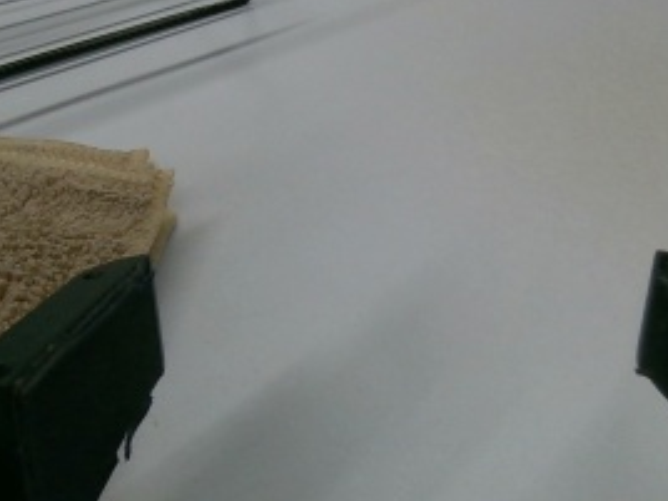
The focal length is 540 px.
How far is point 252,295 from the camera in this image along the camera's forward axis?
0.161m

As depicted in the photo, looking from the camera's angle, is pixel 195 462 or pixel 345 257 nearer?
pixel 195 462

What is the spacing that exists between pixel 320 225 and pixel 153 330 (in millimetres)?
95

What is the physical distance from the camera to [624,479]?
140 mm

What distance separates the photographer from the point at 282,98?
0.711 ft

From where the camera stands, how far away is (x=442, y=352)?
0.157 m

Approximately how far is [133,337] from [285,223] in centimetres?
9.7

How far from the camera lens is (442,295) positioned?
0.553ft

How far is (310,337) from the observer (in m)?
0.155

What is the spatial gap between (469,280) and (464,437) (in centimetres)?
5.1

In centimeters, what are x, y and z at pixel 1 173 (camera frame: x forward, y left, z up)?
(14.9, 9.1, 2.1)

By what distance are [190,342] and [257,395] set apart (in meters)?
0.024

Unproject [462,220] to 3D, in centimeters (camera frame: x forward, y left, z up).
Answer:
(18.8, -4.5, 1.0)

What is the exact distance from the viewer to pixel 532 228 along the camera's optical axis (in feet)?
0.625

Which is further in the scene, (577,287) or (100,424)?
(577,287)

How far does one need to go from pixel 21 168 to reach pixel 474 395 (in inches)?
5.51

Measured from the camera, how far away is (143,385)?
88mm

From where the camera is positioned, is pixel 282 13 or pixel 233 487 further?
pixel 282 13

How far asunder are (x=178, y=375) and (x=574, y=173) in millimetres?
164

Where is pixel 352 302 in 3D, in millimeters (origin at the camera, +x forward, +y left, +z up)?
(163, -6, -16)

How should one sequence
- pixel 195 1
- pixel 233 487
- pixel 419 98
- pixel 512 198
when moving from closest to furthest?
1. pixel 233 487
2. pixel 512 198
3. pixel 419 98
4. pixel 195 1

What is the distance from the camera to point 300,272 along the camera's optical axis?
16.7 centimetres

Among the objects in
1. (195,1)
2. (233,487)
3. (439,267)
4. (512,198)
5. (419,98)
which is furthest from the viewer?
(195,1)
